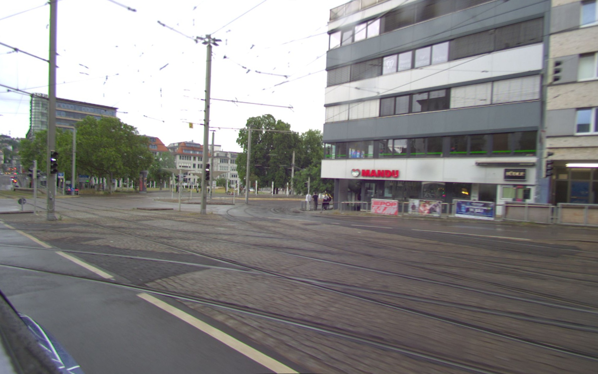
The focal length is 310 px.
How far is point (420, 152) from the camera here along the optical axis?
21.7 m

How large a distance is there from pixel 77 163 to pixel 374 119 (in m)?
59.3

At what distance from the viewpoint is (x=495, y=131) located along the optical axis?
18668 millimetres

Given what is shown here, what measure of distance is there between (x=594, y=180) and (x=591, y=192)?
78 cm

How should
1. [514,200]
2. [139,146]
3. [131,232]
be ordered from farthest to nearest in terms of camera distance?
[139,146]
[514,200]
[131,232]

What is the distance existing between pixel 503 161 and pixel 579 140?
340 cm

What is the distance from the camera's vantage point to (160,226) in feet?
41.1

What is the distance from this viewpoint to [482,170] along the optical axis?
18990mm

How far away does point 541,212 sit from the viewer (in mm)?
14866

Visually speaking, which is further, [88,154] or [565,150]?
[88,154]

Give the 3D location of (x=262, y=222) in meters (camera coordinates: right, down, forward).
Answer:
(-1.51, 1.67, 14.70)

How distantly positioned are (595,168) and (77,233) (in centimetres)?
2829

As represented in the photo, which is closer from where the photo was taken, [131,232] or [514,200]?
[131,232]

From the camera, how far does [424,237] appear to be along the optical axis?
9.26 metres

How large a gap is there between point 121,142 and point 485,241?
213ft

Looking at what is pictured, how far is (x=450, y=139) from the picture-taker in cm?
2050

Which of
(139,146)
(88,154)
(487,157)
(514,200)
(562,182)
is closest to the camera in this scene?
(514,200)

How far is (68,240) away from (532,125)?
2210 centimetres

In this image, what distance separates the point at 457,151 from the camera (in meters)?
20.1

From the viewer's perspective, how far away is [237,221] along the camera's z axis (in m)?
14.9

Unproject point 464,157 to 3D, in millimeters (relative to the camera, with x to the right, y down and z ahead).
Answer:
(10795, -1741, 19677)

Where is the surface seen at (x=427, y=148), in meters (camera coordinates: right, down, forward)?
(11.26, -3.06, 26.37)

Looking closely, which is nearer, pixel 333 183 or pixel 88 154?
pixel 333 183
